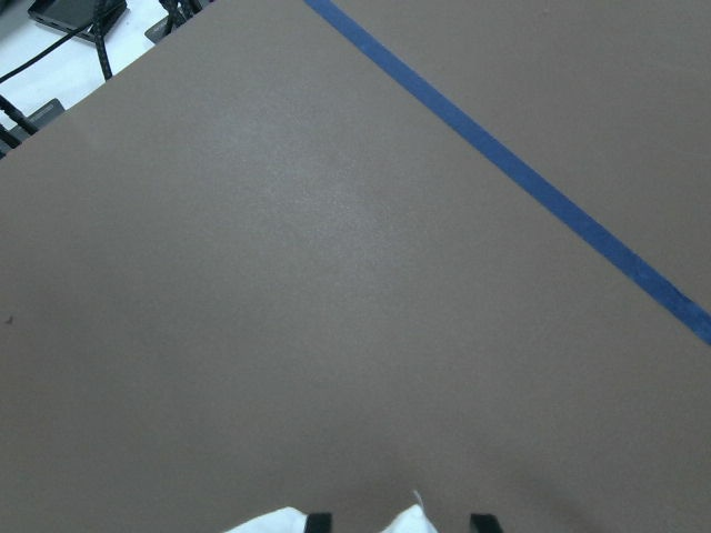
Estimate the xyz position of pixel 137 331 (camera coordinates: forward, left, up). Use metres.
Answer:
(0.226, 0.097, -0.029)

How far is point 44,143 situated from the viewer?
0.266 metres

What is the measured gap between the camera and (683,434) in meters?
0.189

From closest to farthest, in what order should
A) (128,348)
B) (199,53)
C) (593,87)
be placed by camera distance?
(128,348), (593,87), (199,53)

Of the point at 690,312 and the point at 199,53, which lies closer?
the point at 690,312

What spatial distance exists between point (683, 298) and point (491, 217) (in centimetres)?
8.2

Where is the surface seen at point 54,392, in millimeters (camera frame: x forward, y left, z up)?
(220, 130, -55)

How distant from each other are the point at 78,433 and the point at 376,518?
5.01 inches

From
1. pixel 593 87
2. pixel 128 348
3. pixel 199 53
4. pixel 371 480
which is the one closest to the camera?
pixel 371 480

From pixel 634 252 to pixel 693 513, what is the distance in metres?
0.099

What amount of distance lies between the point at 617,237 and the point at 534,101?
0.076 metres

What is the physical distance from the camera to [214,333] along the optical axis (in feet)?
0.730

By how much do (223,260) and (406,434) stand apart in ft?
0.362

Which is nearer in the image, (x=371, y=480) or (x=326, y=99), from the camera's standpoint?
(x=371, y=480)

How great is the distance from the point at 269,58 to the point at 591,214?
0.178 m

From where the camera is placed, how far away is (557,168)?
0.760 feet

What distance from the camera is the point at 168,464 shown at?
20.5cm

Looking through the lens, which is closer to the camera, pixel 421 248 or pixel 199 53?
pixel 421 248

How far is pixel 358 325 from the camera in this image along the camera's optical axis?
21.7cm

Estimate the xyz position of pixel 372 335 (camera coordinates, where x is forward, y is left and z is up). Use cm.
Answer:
(21.4, -0.7, -3.0)

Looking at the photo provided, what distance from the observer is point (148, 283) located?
0.768ft

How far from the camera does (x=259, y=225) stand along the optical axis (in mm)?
238

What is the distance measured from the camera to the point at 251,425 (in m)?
0.207
